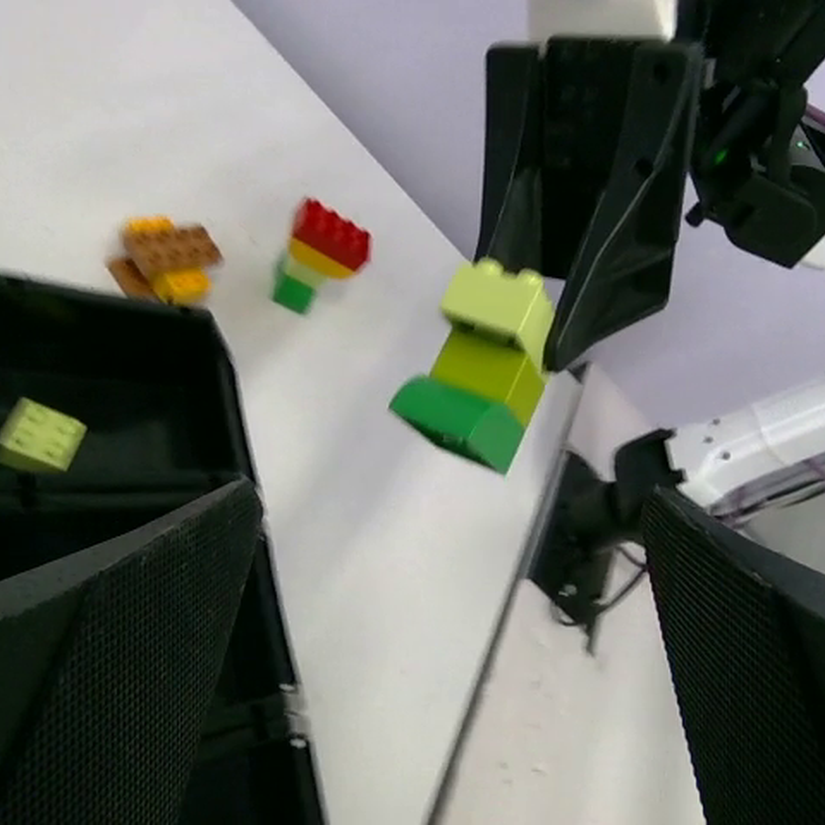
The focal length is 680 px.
Which item is farther from the fingertips of the robot's gripper, the green brick near 478,428 or the black tray near 141,370?
A: the green brick B: the black tray
B
Toward the pale yellow-green lego near 501,305: must the black tray near 141,370 shift left or right in the frame?
A: right B: left
A
How does the black tray near 141,370 compare with the pale yellow-green lego near 501,305 in distance from the camera? Choose farther or closer.
A: farther B: closer
A
